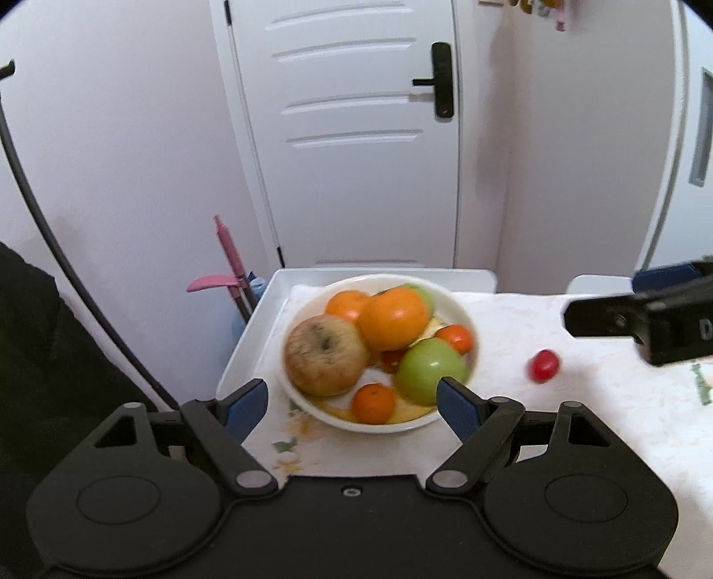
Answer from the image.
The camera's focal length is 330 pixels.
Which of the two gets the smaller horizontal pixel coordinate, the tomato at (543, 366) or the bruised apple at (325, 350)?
the bruised apple
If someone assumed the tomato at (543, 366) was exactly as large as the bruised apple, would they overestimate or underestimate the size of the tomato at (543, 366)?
overestimate
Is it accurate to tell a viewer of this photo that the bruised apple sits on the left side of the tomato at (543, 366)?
yes
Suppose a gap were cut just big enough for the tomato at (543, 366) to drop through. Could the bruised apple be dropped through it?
no
